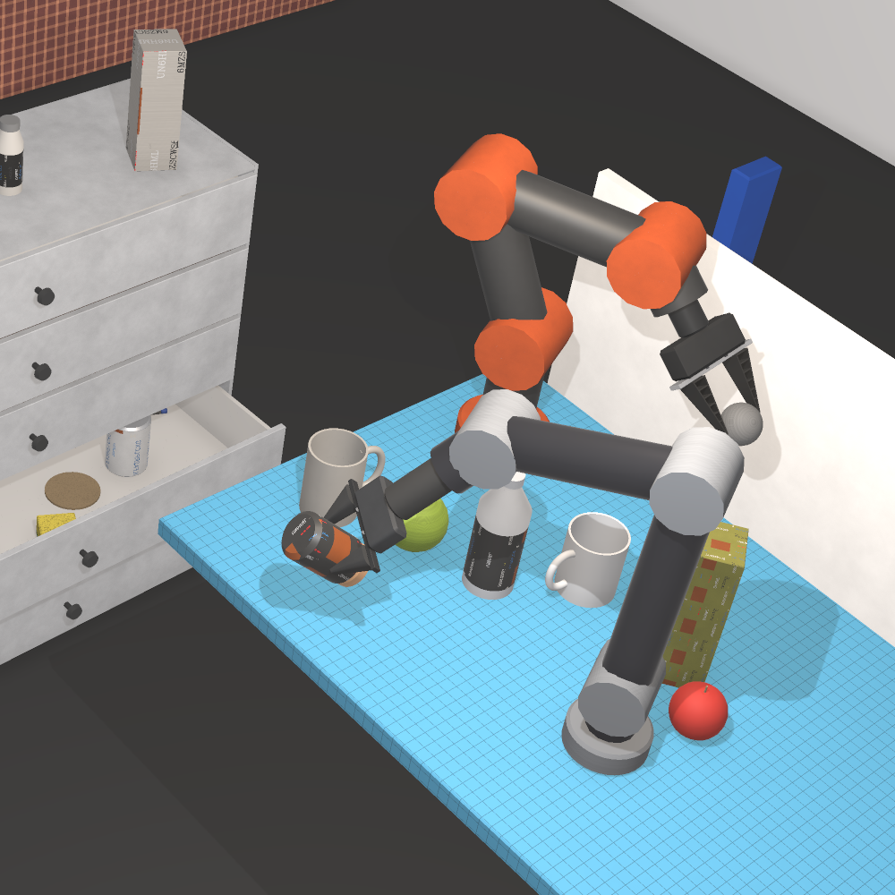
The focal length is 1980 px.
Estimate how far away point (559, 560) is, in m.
2.45
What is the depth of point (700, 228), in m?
2.53
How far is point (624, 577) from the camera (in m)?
2.56
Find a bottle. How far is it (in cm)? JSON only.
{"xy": [498, 541], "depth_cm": 242.7}
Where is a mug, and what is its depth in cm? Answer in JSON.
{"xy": [335, 469], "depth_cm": 248.2}
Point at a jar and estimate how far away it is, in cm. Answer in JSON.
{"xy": [320, 547], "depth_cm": 227.1}
